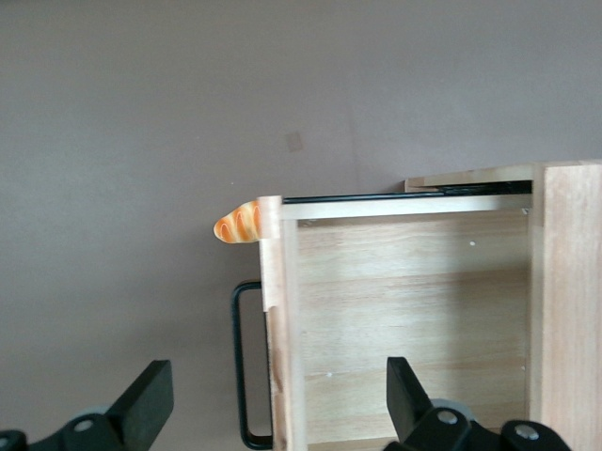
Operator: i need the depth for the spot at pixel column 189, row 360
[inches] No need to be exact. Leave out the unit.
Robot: 24
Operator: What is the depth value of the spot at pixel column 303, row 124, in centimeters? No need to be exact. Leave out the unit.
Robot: 58
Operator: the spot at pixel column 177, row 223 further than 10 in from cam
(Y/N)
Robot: Y
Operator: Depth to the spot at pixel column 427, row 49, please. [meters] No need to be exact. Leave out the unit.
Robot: 0.58
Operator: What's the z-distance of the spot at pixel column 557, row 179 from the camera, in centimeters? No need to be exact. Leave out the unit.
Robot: 28
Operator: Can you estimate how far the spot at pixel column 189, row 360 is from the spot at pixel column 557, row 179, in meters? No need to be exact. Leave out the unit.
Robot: 0.56
